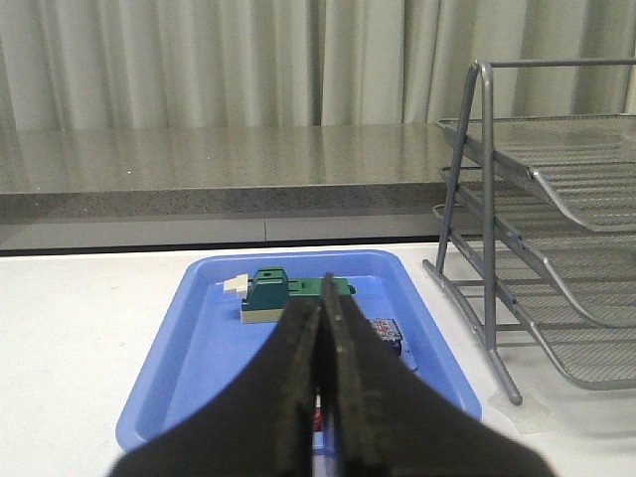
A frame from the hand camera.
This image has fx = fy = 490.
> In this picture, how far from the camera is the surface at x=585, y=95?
Looks like 126.4 centimetres.
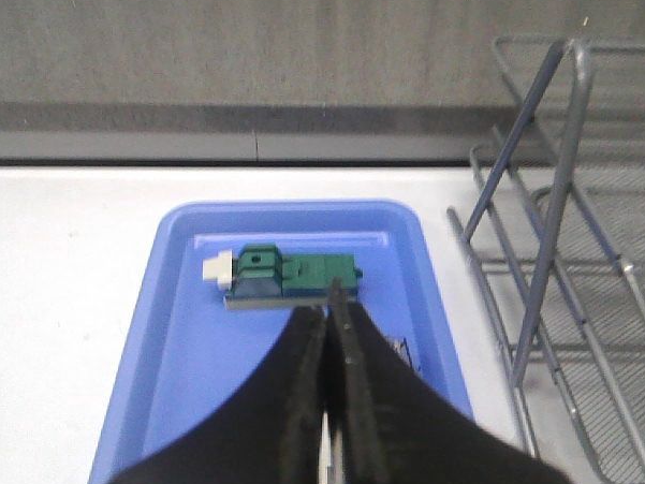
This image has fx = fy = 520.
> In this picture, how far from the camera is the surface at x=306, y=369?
Looks like 8.9 centimetres.
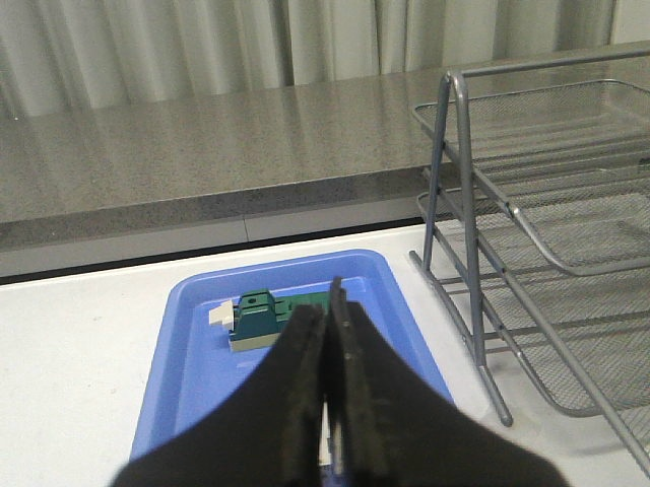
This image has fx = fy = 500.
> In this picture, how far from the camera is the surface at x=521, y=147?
Looks like 56.9 centimetres.
